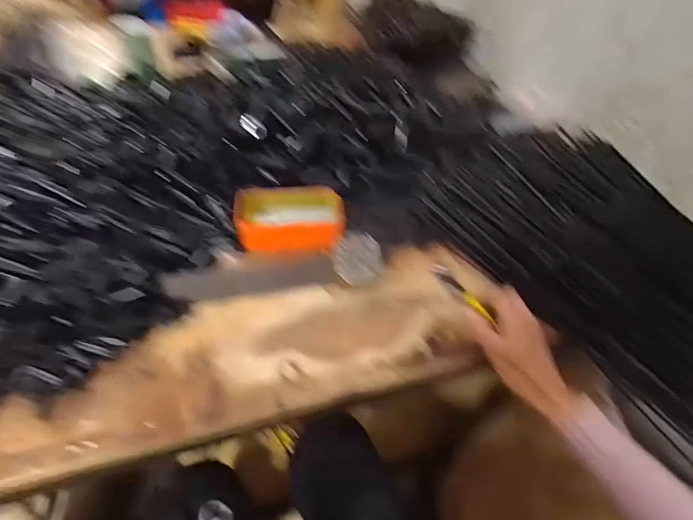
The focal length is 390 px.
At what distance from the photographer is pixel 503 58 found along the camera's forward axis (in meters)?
0.83

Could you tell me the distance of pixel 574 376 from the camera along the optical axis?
0.50 m

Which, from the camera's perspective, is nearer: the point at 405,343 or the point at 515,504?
the point at 405,343

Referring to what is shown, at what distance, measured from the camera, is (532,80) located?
76.5 centimetres

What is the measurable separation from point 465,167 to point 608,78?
0.26 metres

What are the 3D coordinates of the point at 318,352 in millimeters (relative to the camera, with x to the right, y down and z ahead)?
(-33, 111, 473)

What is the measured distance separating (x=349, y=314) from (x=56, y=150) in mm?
482

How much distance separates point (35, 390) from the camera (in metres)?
0.42

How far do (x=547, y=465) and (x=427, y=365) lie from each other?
0.993 ft

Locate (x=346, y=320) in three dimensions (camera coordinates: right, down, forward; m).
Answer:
(0.001, 0.077, 0.500)

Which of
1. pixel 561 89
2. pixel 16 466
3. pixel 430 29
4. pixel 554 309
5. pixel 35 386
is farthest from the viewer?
pixel 430 29

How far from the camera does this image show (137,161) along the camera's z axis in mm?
580

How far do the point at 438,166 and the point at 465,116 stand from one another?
0.546ft

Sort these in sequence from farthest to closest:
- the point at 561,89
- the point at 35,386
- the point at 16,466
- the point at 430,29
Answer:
the point at 430,29, the point at 561,89, the point at 35,386, the point at 16,466

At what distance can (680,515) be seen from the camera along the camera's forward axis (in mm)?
343

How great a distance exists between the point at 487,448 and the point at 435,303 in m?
0.36

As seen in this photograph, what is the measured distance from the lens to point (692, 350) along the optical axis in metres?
0.47

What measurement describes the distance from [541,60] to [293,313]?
0.68m

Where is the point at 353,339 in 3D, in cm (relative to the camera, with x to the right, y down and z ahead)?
(0.9, 9.8, 48.7)

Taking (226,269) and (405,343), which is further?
(226,269)

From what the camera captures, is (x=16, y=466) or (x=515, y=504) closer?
(x=16, y=466)

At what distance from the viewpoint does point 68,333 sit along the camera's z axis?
1.473 feet

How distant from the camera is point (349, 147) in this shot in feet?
2.17
